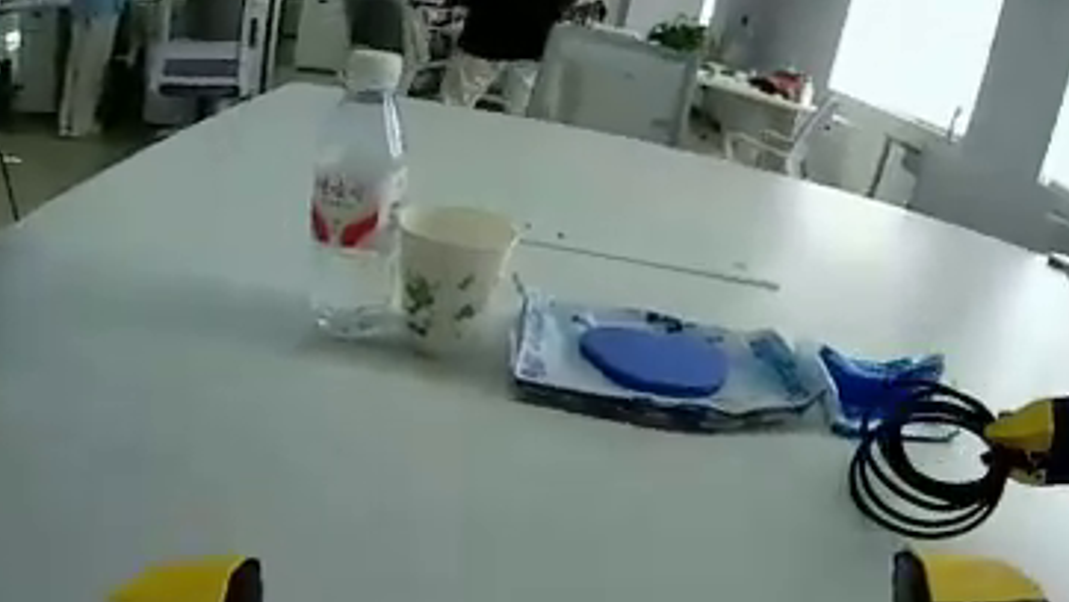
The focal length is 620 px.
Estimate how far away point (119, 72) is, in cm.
271.8
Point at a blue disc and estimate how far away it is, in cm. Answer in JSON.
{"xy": [680, 367], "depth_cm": 41.8}
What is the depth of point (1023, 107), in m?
2.31
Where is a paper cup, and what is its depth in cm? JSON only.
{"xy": [456, 249], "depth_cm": 35.1}
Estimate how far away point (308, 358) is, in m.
0.35
